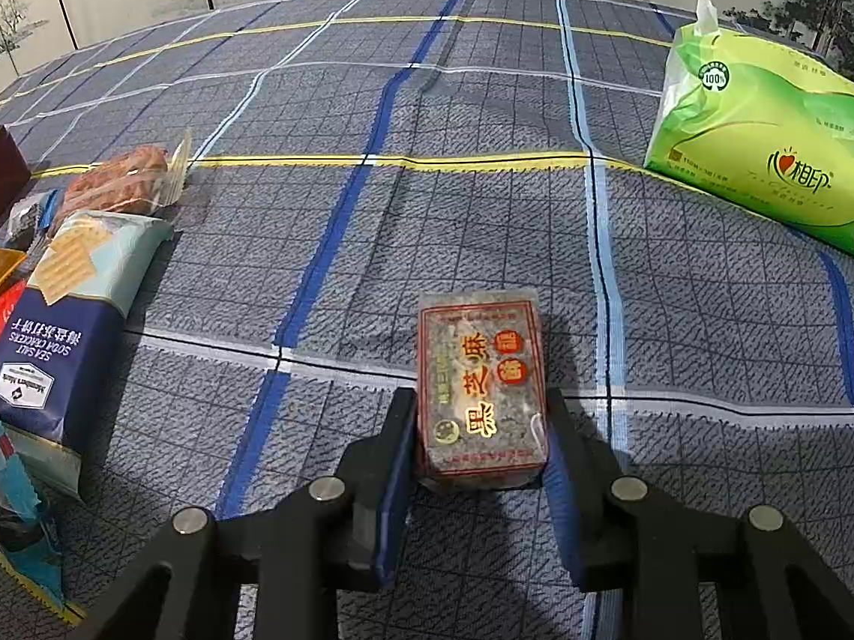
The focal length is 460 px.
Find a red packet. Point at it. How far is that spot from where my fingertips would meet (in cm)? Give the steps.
Where the fingertips would meet: at (478, 407), depth: about 12.9 cm
Red packet: at (481, 378), depth: about 11.0 cm
Forward = object depth - fingertip depth = 11.0 - 12.9 = -1.9 cm
Right of the fingertips: about 0.1 cm
Down from the fingertips: about -1.3 cm
Total distance = sqrt(forward^2 + right^2 + down^2) = sqrt((-1.9)^2 + 0.1^2 + (-1.3)^2) = 2.3 cm
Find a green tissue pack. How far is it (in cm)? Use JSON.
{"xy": [756, 125], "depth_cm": 15.9}
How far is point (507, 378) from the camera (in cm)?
11.0
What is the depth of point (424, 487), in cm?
11.0
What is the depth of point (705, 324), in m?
0.14
